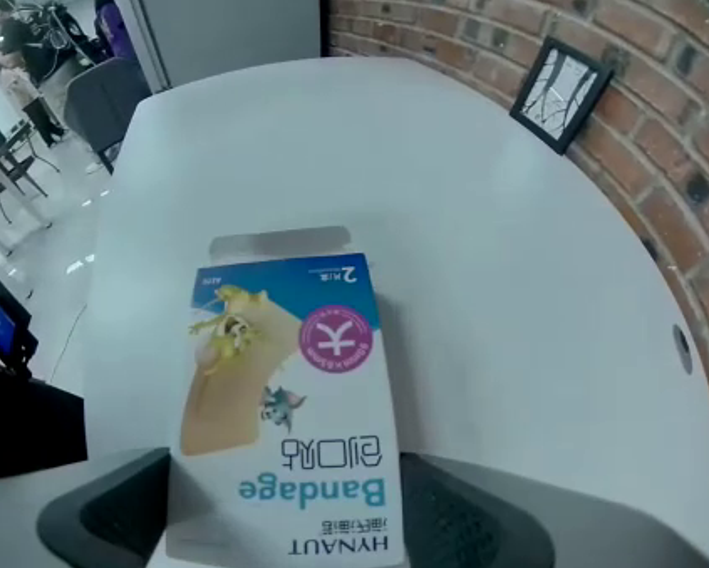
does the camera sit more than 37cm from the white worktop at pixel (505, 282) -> nope
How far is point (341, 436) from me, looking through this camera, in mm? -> Roughly 75mm from the viewpoint.
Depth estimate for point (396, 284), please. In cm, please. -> It's roughly 16.0cm from the lens.
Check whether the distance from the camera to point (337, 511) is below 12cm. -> yep
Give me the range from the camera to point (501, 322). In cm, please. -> I'd estimate 15.8cm.
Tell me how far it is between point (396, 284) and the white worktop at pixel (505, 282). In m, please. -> About 0.083m, straight-line.
